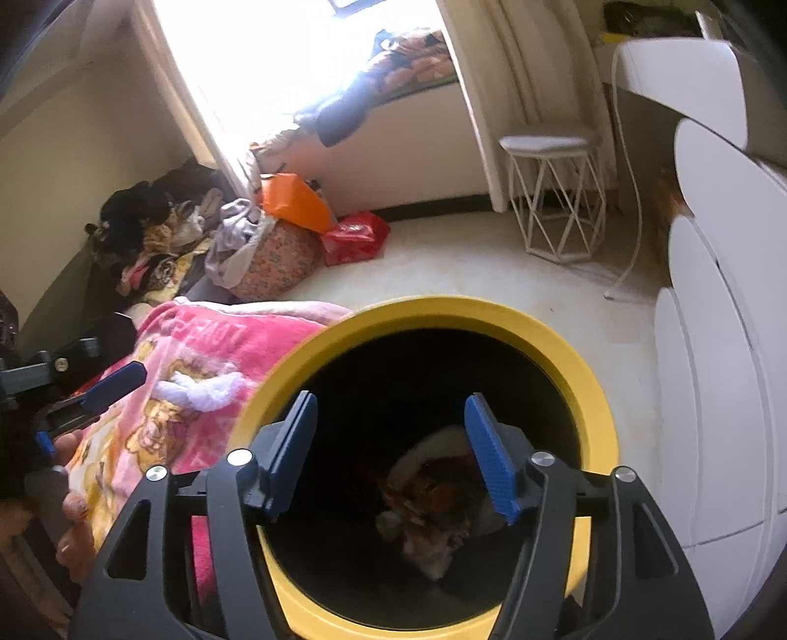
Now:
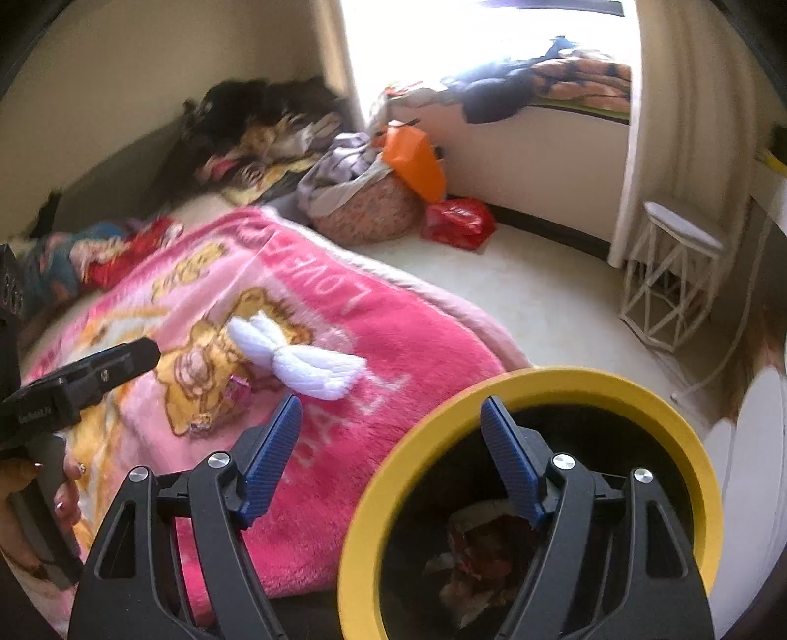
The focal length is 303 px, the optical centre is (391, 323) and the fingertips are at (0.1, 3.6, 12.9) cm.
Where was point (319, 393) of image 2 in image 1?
[216, 407]
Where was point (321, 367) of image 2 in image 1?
[215, 389]
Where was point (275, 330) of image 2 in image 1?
[187, 379]
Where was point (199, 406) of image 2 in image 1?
[158, 454]
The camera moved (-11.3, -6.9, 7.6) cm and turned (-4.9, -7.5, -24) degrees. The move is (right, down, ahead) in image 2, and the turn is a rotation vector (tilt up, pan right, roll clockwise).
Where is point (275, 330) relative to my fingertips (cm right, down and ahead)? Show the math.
Same point in image 1: (187, 379)
Lens distortion: too large to triangulate
Depth by eye ≈ 29.0 cm
Right of the camera ≈ -11.7 cm
Down from the camera ≈ 0.7 cm
From the fingertips = (right, down, depth) - fingertips = (-11.7, 0.7, 29.0) - (0.1, 3.6, 12.9) = (-11.8, -2.9, 16.1) cm
Is that point where the fingertips would close? no
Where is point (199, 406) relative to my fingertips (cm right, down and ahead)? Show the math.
Same point in image 1: (158, 454)
Lens distortion: too large to triangulate
Depth by eye ≈ 26.0 cm
Right of the camera ≈ -19.9 cm
Down from the camera ≈ 8.6 cm
From the fingertips = (right, down, depth) - fingertips = (-19.9, 8.6, 26.0) - (0.1, 3.6, 12.9) = (-20.0, 5.0, 13.1) cm
Is that point where the fingertips would close? no
